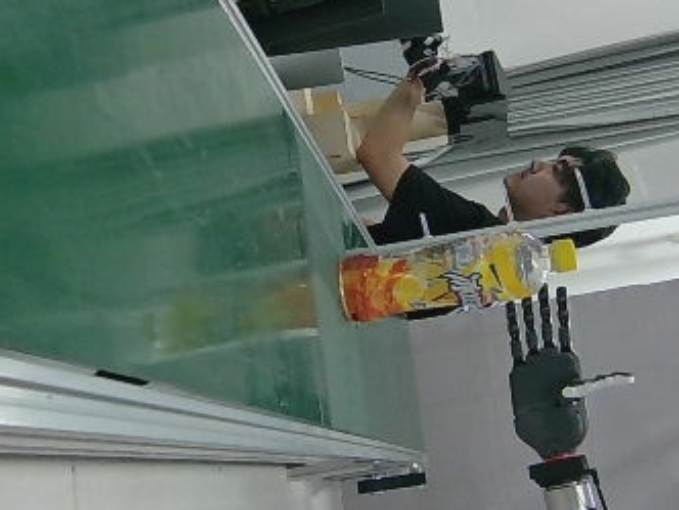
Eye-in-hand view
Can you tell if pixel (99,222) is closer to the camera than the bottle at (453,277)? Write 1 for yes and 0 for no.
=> 1
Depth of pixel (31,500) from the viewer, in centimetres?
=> 65.2 centimetres.
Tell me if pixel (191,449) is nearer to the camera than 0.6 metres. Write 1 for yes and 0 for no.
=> 1
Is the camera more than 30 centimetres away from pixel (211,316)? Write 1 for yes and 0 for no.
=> 1
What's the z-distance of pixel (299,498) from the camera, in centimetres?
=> 146.9 centimetres.
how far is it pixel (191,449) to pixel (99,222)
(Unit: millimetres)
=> 137 millimetres.
